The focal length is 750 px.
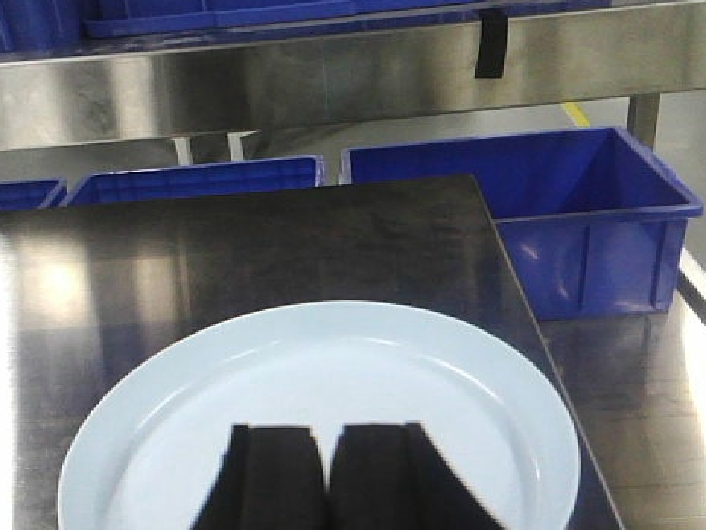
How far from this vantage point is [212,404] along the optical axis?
1.064ft

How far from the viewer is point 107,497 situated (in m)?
0.277

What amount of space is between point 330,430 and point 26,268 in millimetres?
258

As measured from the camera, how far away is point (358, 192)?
532 millimetres

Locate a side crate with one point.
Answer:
[565,221]

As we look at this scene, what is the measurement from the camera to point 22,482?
28.9 cm

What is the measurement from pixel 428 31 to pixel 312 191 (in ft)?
0.442

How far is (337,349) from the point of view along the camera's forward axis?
350mm

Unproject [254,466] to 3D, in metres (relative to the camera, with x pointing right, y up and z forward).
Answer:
(-0.013, -0.027, 0.101)

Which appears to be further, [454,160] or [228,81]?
[454,160]

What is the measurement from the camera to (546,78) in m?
0.509

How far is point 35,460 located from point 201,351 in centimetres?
8.1

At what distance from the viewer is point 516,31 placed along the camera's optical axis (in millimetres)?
495

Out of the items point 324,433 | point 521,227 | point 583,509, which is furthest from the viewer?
point 521,227

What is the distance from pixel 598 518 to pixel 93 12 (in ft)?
1.922

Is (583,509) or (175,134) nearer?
(583,509)

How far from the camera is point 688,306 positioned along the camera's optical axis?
1134mm

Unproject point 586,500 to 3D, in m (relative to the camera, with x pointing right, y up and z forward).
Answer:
(0.081, -0.082, 0.267)
